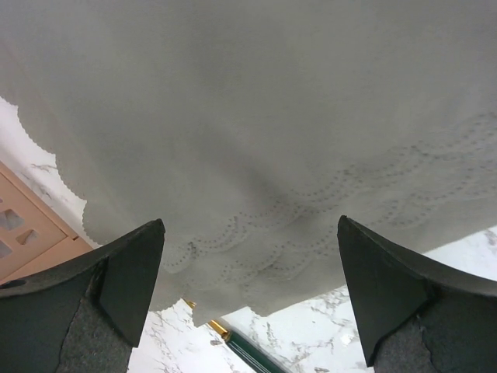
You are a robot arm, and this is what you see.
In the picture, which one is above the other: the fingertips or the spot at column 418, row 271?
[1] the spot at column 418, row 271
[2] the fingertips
[2]
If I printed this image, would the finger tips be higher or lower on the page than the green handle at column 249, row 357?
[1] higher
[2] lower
[1]
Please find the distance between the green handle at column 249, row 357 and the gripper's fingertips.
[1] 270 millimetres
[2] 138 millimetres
[2]
